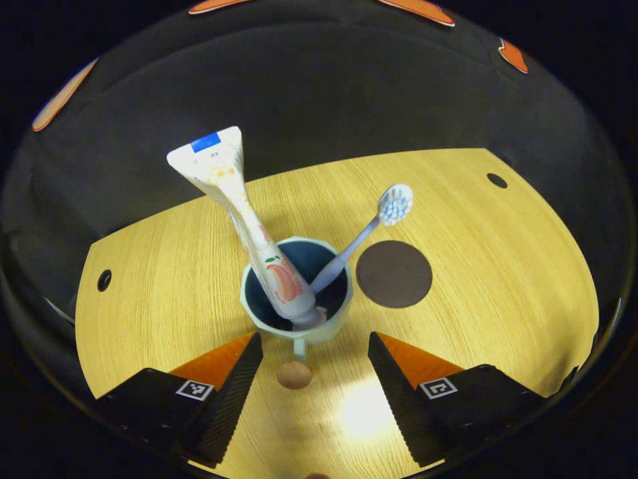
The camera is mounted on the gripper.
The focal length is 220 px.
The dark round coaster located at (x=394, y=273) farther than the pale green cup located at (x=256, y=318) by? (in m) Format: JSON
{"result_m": 0.129}
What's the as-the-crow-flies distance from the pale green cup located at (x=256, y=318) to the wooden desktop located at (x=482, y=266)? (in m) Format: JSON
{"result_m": 0.326}
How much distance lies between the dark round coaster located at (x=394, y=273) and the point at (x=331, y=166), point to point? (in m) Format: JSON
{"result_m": 0.269}
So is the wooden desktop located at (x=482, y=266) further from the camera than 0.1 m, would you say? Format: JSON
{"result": true}
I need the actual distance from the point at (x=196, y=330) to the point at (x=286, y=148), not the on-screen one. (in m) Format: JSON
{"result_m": 0.358}
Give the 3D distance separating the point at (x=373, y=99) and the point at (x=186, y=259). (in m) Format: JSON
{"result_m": 0.436}
